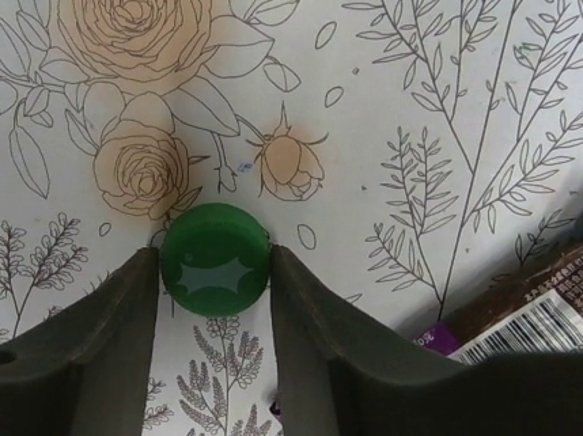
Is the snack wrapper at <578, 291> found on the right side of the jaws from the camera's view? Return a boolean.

true

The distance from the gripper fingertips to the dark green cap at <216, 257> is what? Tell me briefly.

About 0.009 m straight-line.

